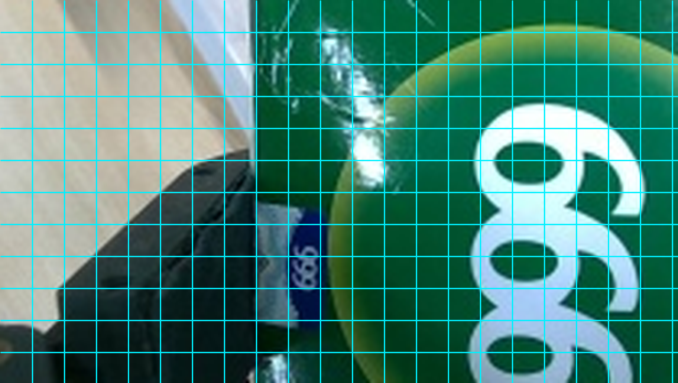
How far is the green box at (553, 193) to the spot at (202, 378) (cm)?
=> Somewhere around 4.3 centimetres.
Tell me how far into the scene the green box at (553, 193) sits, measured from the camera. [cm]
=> Somewhere near 8.0 centimetres.
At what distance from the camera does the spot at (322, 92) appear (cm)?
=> Approximately 8.5 centimetres.
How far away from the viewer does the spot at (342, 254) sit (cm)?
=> Estimated at 8.8 centimetres.
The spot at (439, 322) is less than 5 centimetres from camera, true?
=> nope
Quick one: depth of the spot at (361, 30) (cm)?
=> Around 8.2 centimetres.
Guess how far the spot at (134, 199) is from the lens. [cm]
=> About 32.1 centimetres from the camera.
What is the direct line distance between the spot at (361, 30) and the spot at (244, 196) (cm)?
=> About 2.4 centimetres apart.
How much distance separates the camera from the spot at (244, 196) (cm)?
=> Around 8.8 centimetres.
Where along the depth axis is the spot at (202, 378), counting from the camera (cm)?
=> I'd estimate 7.9 centimetres.
